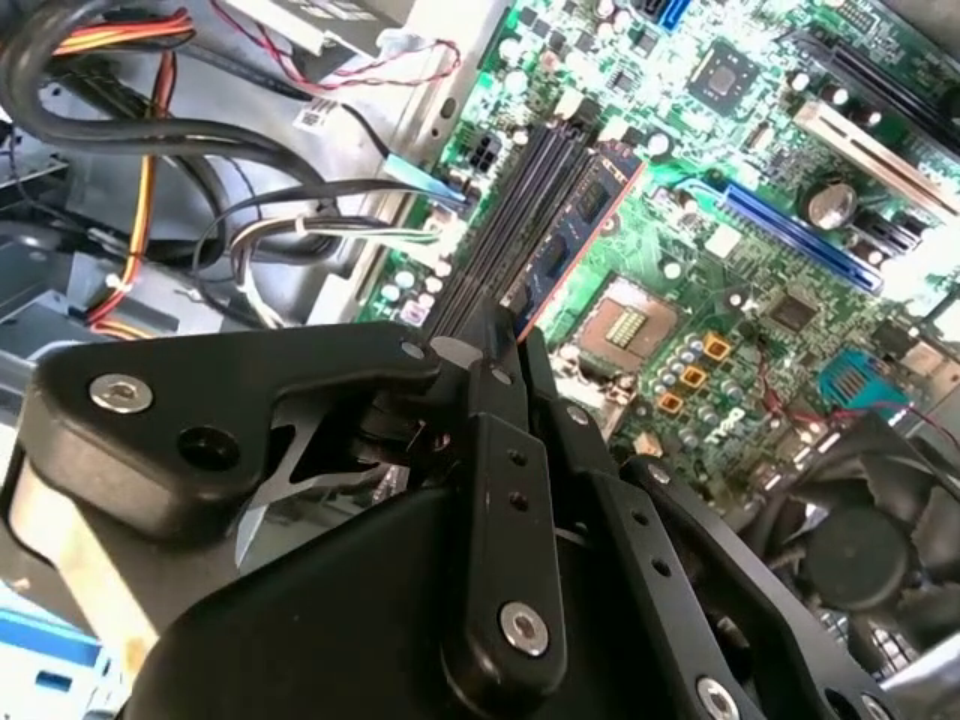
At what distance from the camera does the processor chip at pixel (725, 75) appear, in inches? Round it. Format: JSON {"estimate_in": 9}
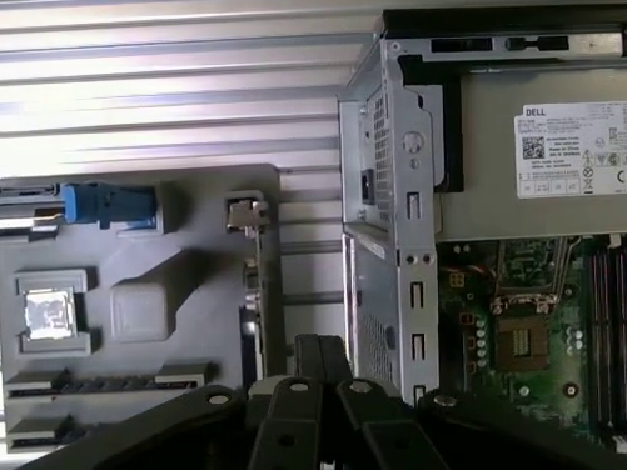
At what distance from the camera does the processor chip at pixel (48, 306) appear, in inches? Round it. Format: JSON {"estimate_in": 14}
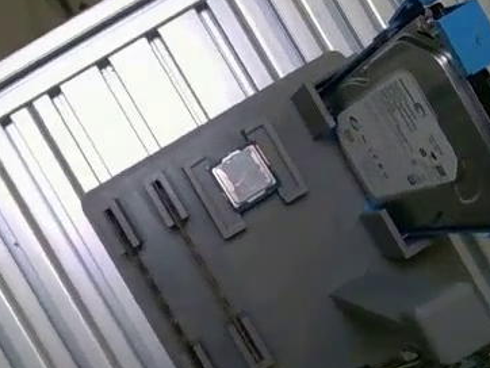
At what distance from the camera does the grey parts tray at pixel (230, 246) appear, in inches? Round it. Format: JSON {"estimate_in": 14}
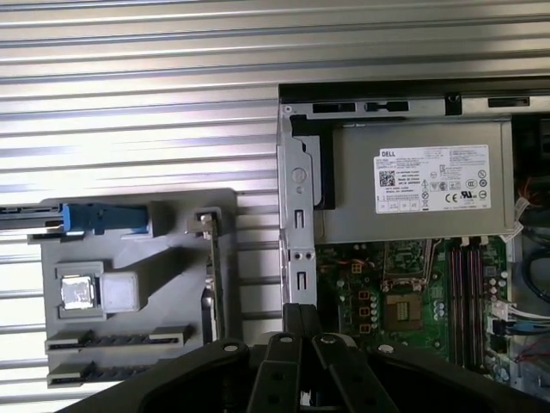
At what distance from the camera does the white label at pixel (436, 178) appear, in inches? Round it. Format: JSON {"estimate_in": 9}
